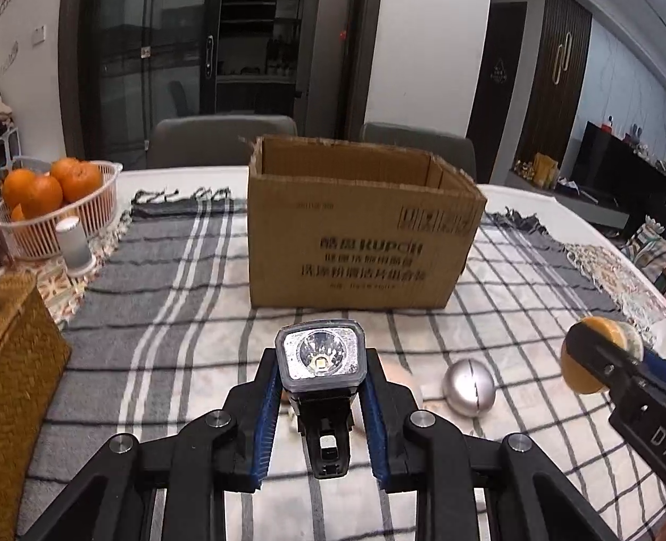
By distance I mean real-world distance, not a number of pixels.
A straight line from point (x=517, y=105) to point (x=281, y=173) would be 3.032 m long.
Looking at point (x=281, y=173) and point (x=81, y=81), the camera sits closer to point (x=281, y=173).
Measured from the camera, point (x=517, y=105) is 2.402 m away.
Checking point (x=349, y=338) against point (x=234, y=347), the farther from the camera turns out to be point (x=234, y=347).
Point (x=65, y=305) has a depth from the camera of 0.301 m.
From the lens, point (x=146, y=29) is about 1.060 m away.
